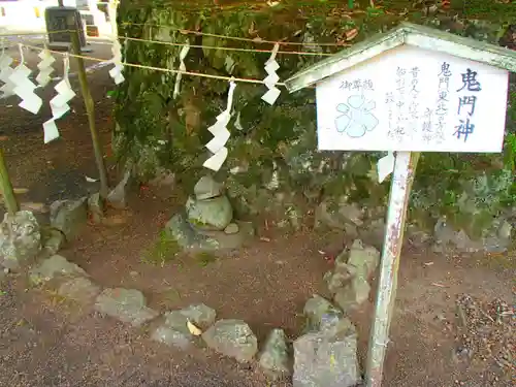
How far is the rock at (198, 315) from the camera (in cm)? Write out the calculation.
Endpoints: (182, 308), (212, 323)
True size ≈ 25.8 cm
Size in the image = √((212 − 182)² + (323 − 308)²) = 34 px
Focal length ≈ 480 px
Depth = focal length × true size / size in the image = 480 × 25.8 / 34 = 364.2 cm
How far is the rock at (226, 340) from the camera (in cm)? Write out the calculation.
Endpoints: (202, 338), (257, 338)
True size ≈ 38.8 cm
Size in the image = 257 − 202 = 55 px
Depth = focal length × true size / size in the image = 480 × 38.8 / 55 = 338.6 cm
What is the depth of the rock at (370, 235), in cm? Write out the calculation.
Endpoints: (377, 218), (377, 249)
True size ≈ 29.6 cm
Size in the image = 249 − 218 = 31 px
Depth = focal length × true size / size in the image = 480 × 29.6 / 31 = 458.3 cm
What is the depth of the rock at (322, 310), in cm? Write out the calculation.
Endpoints: (303, 312), (342, 312)
True size ≈ 28.8 cm
Size in the image = 342 − 303 = 39 px
Depth = focal length × true size / size in the image = 480 × 28.8 / 39 = 354.5 cm
